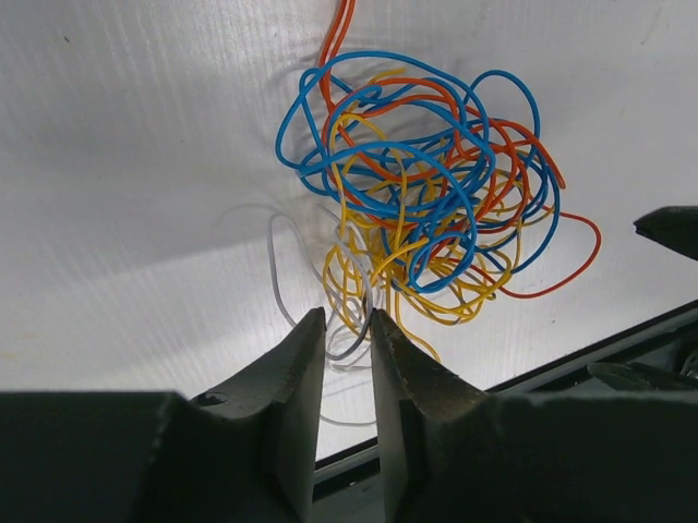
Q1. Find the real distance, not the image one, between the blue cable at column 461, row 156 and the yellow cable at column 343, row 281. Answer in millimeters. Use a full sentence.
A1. The estimated distance from the yellow cable at column 343, row 281 to the blue cable at column 461, row 156 is 72 millimeters.

